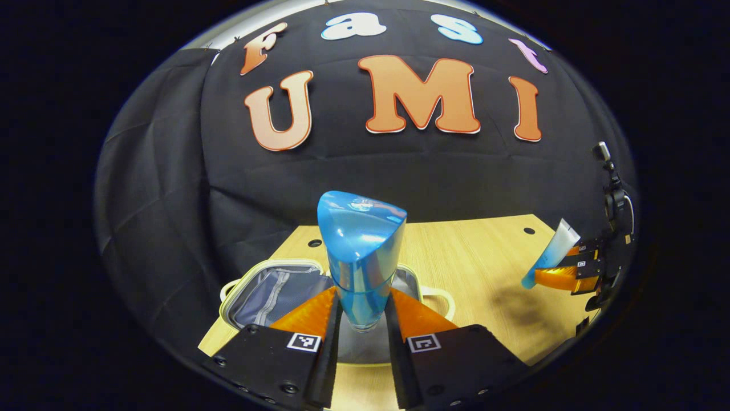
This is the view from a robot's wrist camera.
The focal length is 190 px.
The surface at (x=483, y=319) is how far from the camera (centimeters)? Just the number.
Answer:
27.0
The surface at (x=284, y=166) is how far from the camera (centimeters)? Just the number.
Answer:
64.8
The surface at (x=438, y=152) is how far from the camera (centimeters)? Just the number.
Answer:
54.2
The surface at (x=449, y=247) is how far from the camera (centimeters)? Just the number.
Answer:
55.3
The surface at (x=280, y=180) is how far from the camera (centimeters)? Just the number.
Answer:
68.4
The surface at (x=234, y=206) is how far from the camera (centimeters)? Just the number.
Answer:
73.6
